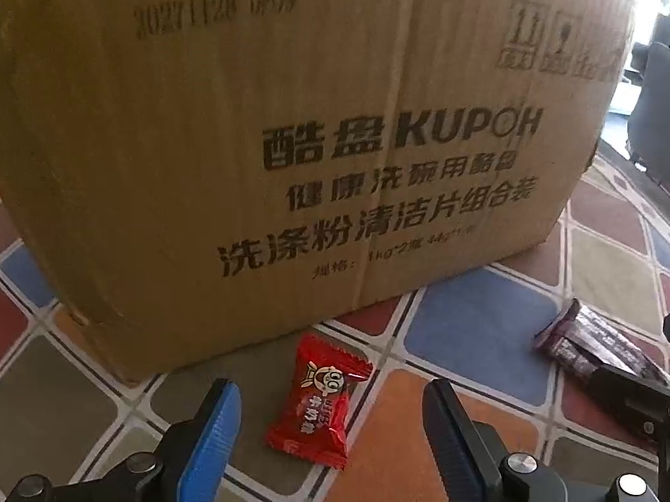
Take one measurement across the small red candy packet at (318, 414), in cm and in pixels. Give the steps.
Real size ≈ 4.1 cm
Endpoints: (303, 458), (341, 349)
Apparent size = √((341 − 303)² + (458 − 349)²) = 115 px
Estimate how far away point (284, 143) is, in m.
0.093
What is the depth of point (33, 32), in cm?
4.7
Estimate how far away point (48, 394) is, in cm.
13.6
